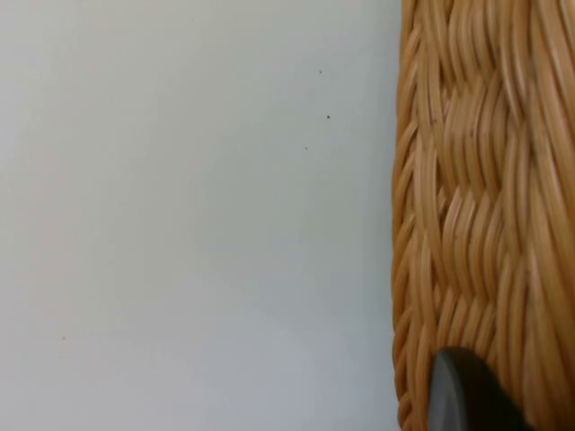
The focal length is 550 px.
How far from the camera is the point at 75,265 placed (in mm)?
241

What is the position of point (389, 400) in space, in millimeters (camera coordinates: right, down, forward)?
(57, 101, 319)

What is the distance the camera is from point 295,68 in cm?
28.7

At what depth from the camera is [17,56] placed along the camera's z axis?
0.230 m

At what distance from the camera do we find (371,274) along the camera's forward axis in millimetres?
311

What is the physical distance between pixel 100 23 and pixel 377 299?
7.84 inches

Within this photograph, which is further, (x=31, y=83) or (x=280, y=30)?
(x=280, y=30)

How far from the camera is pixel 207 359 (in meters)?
0.269

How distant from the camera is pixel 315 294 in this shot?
29.6 centimetres

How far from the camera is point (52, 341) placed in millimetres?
238

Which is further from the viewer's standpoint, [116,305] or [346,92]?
[346,92]

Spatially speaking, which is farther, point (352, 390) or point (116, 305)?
point (352, 390)

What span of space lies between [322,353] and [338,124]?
125 mm

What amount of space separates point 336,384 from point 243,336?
2.50 inches

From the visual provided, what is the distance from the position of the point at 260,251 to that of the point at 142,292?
62 mm

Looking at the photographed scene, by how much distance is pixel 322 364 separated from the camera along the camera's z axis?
0.979 ft

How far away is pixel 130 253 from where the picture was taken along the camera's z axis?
0.252m

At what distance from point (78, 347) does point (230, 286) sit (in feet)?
0.241

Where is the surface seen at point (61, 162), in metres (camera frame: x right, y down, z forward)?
(-0.098, -0.027, 0.238)

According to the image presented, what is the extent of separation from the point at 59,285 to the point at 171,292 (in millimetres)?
48

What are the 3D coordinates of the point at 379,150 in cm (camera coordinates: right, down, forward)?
(5.0, -4.3, 31.2)
